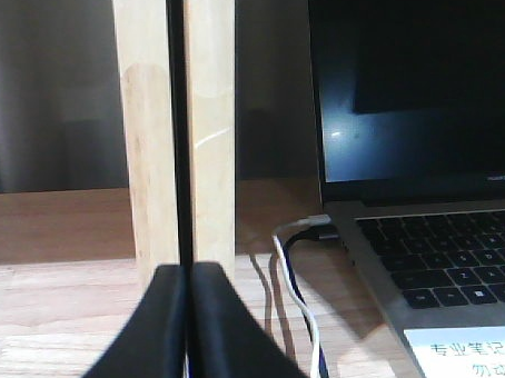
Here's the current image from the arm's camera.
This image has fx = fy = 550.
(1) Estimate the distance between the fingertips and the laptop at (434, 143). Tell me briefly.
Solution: Estimated at 15.9 inches.
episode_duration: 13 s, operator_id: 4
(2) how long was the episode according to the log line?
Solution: The episode lasted 13 s.
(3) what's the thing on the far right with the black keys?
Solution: A laptop
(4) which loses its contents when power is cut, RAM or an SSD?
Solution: RAM
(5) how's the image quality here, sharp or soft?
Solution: It's a bit soft and low-res, but the main things are still easy to make out.
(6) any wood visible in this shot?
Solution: Yes, there is
